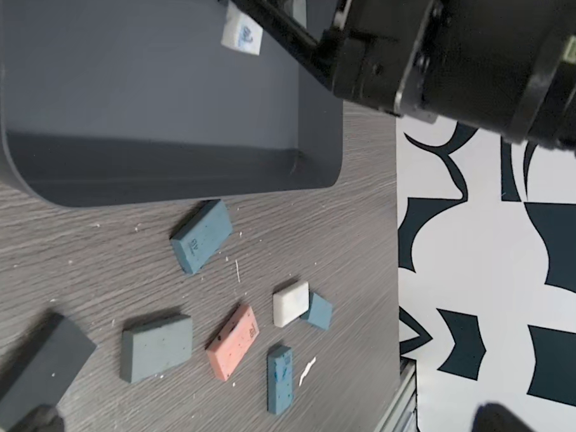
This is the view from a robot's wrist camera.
Q: In a photo editor, should I drag the white eraser at 289,298 left or right to bring it horizontally closer to the dark grey eraser at 56,351?
A: left
Q: If you stuck a marker halfway between the white eraser at 289,298 and the dark grey eraser at 56,351, which side of the marker would the dark grey eraser at 56,351 be on, right or left?
A: left
